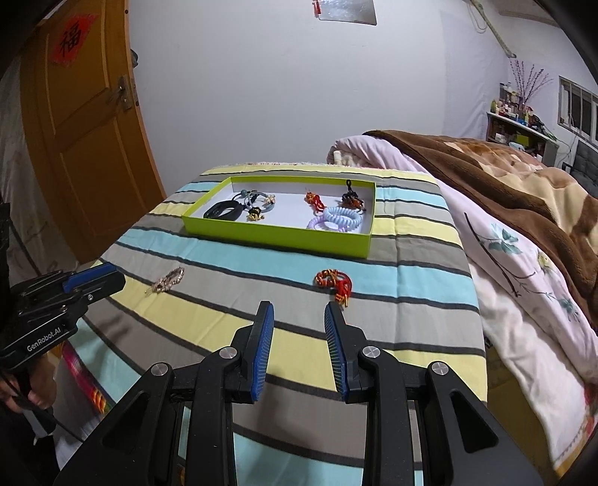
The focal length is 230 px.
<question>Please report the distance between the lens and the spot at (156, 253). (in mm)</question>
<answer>311</answer>
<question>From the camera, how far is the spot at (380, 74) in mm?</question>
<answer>1092</answer>
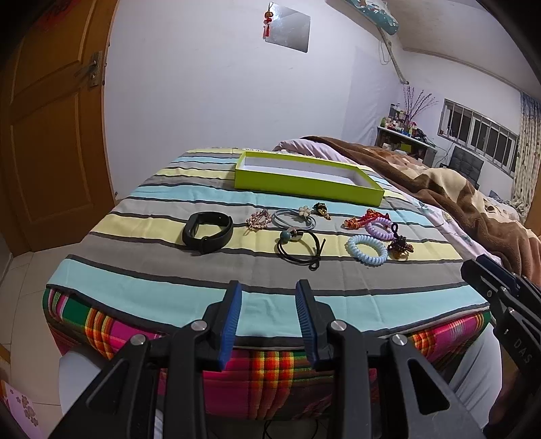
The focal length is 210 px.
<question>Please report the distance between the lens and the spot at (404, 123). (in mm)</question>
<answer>1997</answer>
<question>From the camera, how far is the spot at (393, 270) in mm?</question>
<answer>212</answer>
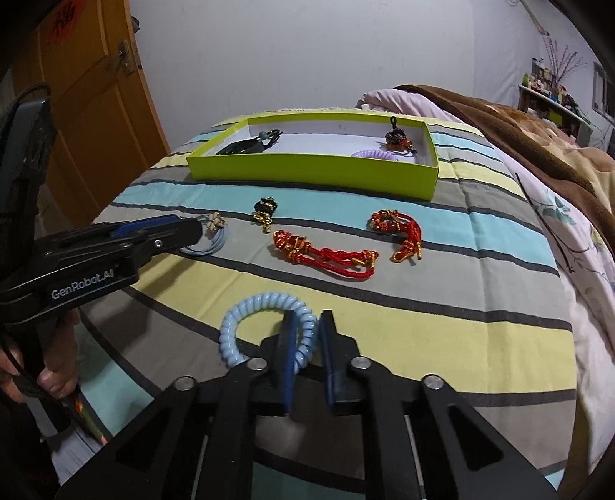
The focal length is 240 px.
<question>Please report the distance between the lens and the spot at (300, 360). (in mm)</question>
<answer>109</answer>
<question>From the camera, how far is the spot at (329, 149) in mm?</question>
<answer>271</answer>
